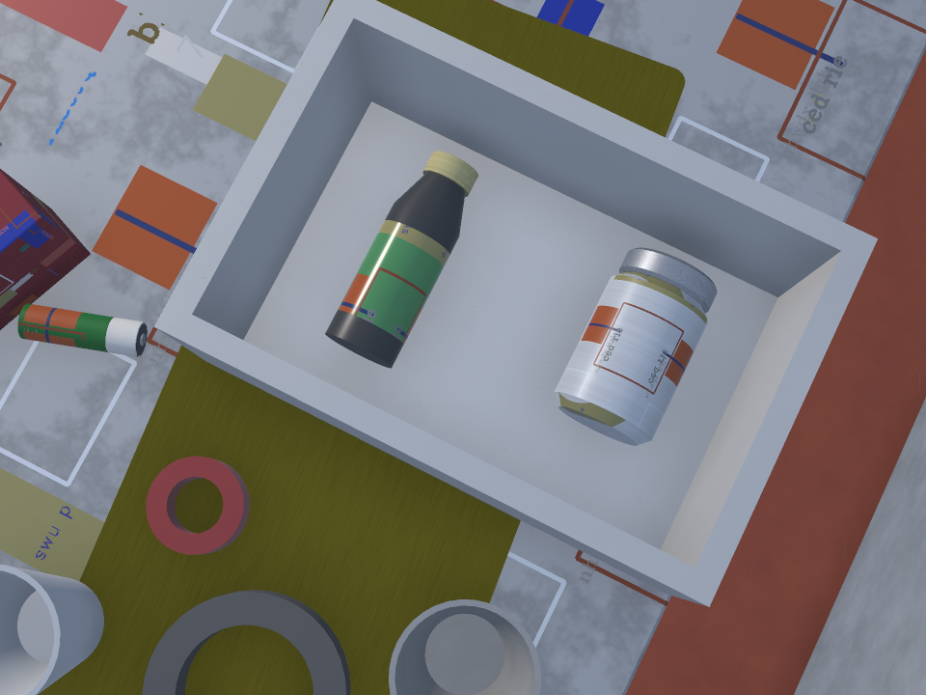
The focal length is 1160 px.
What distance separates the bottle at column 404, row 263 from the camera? 0.651 metres
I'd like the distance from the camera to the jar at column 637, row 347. 0.626 metres
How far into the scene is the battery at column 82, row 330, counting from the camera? 0.671 metres
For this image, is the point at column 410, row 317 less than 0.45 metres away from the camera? no
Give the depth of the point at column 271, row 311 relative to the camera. 0.690 metres
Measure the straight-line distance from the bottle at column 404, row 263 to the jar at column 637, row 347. 0.137 metres
